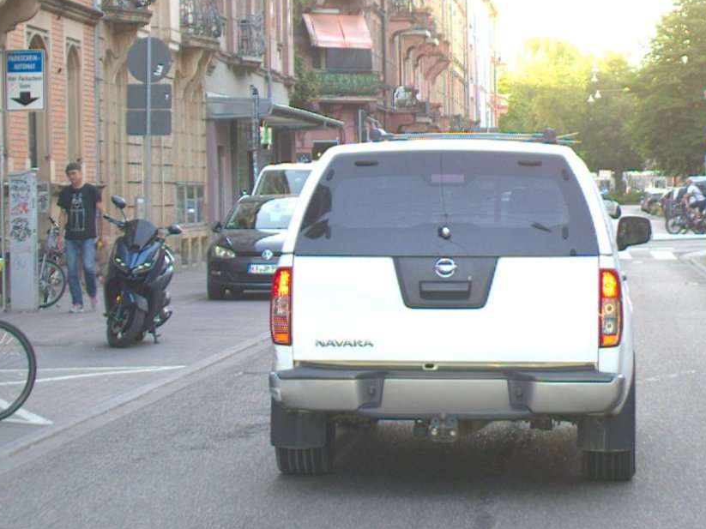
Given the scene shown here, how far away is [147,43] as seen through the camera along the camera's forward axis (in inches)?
1833

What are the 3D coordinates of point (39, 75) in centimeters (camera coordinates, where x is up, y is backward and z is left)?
(230, -3586, 382)

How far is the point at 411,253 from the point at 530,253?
0.57m

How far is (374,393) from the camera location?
46.1 feet

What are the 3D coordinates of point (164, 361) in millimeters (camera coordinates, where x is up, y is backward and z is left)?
(-824, -25233, 1619)

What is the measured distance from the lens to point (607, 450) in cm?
1466

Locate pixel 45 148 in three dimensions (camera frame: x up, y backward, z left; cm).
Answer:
(152, -3898, 407)

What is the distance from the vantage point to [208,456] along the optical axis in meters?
16.6

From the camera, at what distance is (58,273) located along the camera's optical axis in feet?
118

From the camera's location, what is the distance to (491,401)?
46.1 feet

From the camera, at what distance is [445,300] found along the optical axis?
14057 mm

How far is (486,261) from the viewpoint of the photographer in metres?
14.1

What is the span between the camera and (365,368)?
556 inches

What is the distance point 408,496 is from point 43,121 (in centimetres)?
2491
